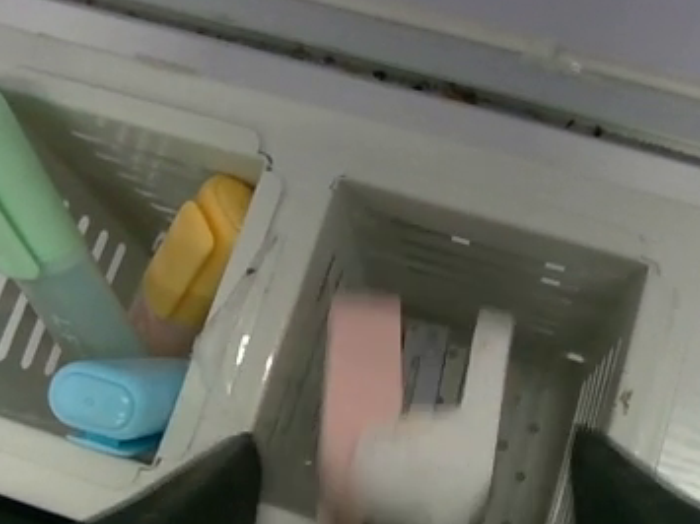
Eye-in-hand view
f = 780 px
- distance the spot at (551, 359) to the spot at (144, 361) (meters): 0.153
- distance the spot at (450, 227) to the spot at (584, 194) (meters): 0.034
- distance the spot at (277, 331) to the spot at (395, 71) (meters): 0.202
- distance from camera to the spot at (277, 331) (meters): 0.177
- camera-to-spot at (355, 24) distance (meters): 0.359
